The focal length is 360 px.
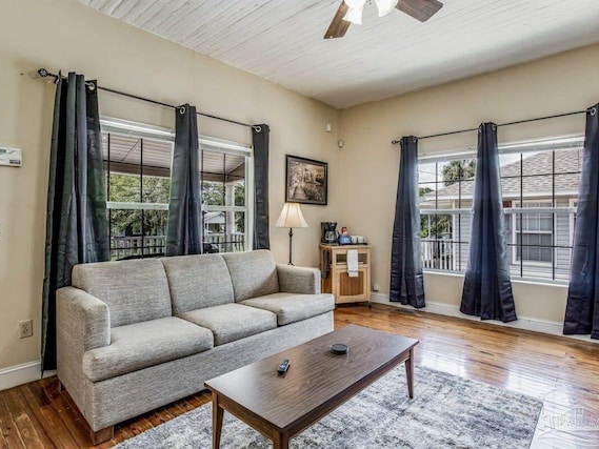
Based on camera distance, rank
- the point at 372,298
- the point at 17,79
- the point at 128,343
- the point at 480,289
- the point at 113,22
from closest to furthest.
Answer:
1. the point at 128,343
2. the point at 17,79
3. the point at 113,22
4. the point at 480,289
5. the point at 372,298

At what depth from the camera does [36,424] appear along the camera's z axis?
6.59ft

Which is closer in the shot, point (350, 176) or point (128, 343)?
point (128, 343)

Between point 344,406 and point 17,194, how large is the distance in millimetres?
2661

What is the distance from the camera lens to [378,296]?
5000 mm

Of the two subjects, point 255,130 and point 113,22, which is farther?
point 255,130

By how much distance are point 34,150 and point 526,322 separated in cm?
480

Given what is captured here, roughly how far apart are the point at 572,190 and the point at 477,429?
9.56 ft

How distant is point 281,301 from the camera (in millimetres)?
3143

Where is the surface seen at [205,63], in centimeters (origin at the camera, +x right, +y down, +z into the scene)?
(-97, -166, 365)

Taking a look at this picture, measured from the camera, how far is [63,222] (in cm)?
255

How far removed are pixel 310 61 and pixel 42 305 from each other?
130 inches

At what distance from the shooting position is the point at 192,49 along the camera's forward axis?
352 cm

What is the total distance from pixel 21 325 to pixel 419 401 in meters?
2.79

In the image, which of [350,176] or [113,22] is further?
[350,176]

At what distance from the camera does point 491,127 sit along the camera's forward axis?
3948mm

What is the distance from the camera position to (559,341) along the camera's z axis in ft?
11.3

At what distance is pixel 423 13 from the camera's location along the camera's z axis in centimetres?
224

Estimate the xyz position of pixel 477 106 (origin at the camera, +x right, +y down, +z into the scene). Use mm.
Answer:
(2077, -1376, 4171)

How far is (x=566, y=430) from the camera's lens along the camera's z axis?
1.99 metres

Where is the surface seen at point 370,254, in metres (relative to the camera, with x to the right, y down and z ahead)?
(0.96, 0.42, 4.87)

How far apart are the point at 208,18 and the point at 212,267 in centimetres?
213

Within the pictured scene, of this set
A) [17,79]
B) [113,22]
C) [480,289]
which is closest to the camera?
[17,79]
